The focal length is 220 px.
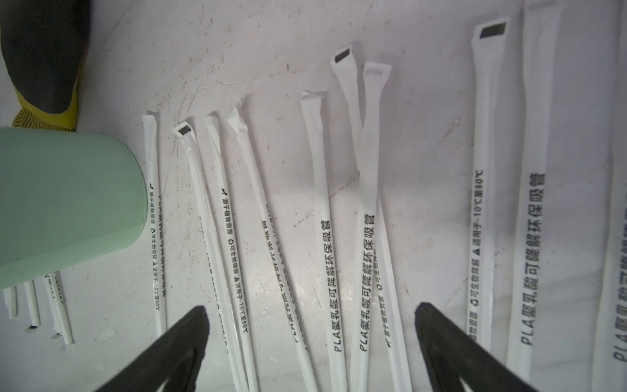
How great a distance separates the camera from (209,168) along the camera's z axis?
6.96 inches

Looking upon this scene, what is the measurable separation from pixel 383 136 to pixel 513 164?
0.070m

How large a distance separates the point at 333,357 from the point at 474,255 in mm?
116

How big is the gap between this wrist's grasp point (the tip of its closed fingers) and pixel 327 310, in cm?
7.0

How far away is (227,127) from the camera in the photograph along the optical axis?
16.8 centimetres

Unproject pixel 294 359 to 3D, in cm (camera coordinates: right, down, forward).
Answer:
(-1.2, 12.5, 17.5)

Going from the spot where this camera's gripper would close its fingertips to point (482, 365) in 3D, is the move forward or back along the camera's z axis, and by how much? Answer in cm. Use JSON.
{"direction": "back", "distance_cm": 3.3}

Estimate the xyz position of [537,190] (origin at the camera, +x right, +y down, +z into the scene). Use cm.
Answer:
(12.1, 0.0, 11.6)

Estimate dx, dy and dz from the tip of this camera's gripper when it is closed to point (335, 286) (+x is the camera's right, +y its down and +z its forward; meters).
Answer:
(0.018, 0.011, 0.058)

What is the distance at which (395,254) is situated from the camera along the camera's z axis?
0.471 feet

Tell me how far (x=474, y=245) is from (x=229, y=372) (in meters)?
0.218

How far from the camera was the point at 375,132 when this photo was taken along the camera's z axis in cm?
12.8

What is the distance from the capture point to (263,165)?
0.533 feet

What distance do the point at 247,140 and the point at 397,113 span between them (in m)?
0.101

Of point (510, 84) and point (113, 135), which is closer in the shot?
point (510, 84)

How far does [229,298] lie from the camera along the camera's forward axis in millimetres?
182

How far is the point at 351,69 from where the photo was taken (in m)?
0.132

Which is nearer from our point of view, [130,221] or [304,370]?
[304,370]

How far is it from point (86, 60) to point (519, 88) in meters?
0.331

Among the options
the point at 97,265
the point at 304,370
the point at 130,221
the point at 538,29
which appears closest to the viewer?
the point at 538,29

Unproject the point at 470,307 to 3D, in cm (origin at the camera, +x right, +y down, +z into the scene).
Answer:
(9.7, 6.5, 13.3)

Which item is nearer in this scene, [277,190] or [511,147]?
[511,147]

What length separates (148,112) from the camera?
0.616 feet

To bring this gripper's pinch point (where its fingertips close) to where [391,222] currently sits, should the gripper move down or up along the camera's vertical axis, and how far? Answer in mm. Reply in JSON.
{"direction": "up", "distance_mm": 32}

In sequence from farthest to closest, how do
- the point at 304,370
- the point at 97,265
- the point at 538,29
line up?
1. the point at 97,265
2. the point at 304,370
3. the point at 538,29

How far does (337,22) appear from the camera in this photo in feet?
0.448
